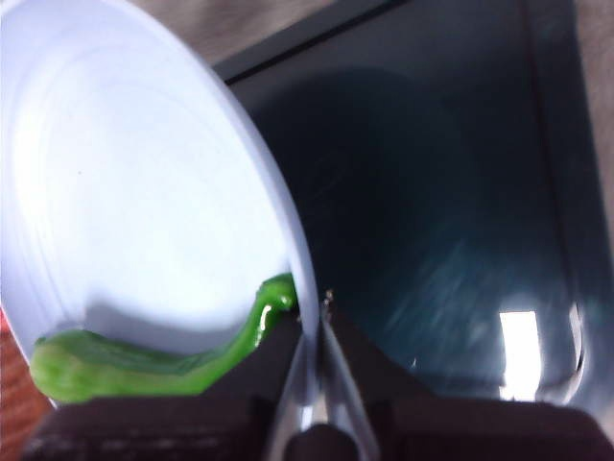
1. Find the depth of the spot at pixel 217,270. Report lengths in inches. Leave out the unit.
6.3
2. 4 in — is the spot at pixel 118,221 closer than that to the camera? (yes/no)
No
3. How far is the spot at pixel 345,413 from me, looking through this camera (inches)? Leave out the unit.
3.6
4. The spot at pixel 291,346 and the spot at pixel 256,416: which one is nearer to the camera?
spot at pixel 256,416
5. Out of the spot at pixel 239,338 and the spot at pixel 88,95, which one is the farther away?
spot at pixel 88,95
6. What's the straight distance from the spot at pixel 256,416 over to the spot at pixel 118,221 (inches)? Leave out the unit.
5.8
